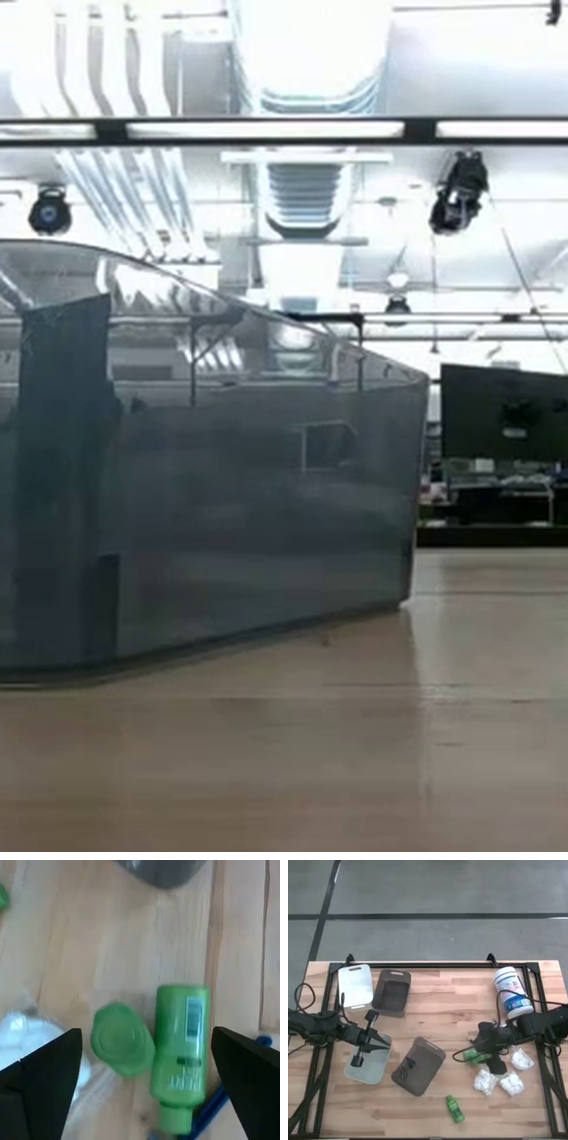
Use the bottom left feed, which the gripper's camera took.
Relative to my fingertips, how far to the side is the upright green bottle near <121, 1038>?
Left by 1.3 cm.
